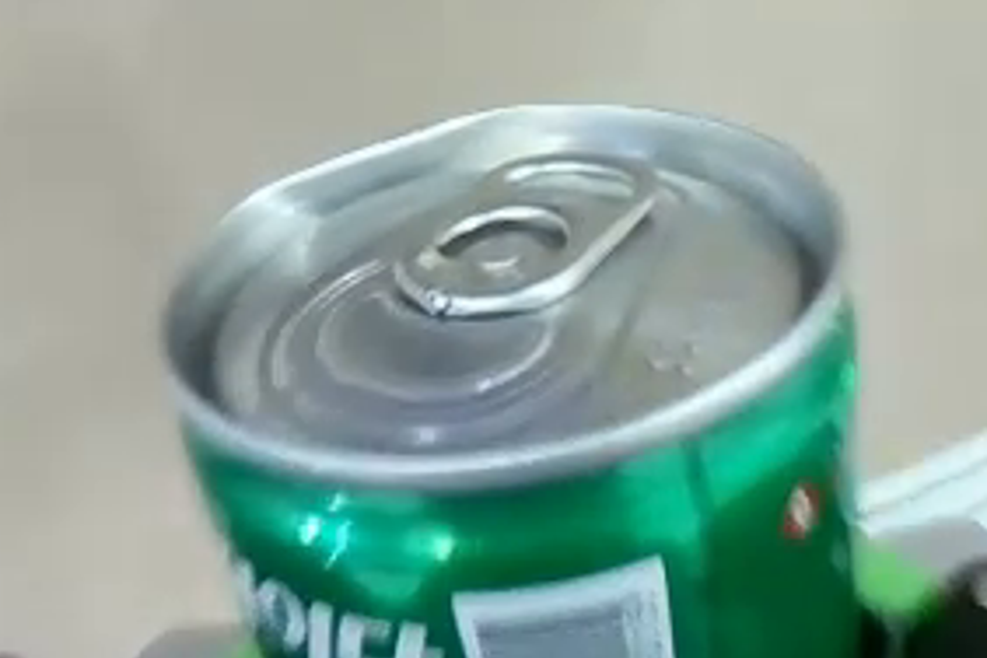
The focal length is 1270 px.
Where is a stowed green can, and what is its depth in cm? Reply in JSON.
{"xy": [519, 362], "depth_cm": 9.4}
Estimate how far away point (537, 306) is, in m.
0.10
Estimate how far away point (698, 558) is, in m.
0.09
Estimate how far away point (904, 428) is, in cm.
49.2
